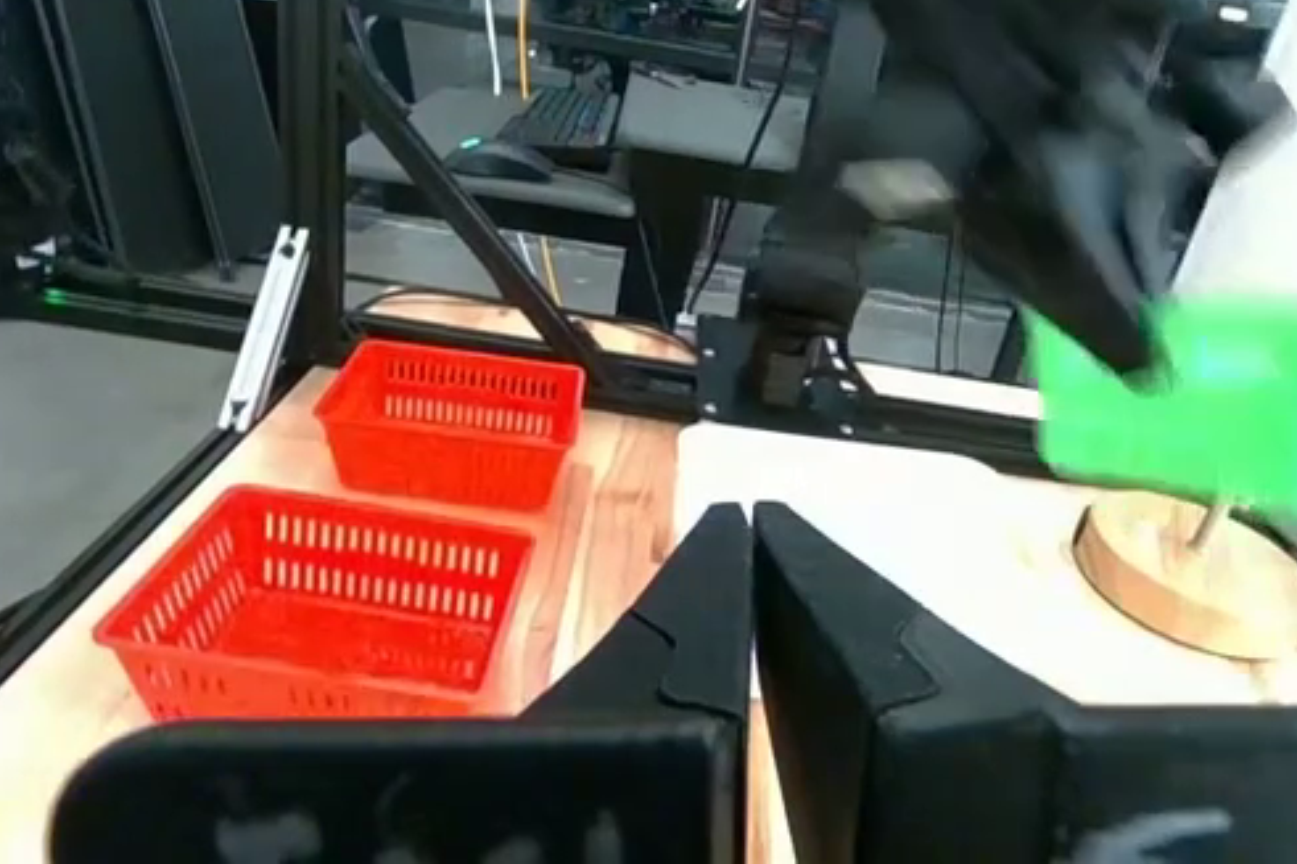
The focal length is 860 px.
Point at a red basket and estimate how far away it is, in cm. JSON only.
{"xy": [320, 611], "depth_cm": 43.4}
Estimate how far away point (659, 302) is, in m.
1.098
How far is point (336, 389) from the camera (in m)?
0.540
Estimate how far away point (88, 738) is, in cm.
34.8
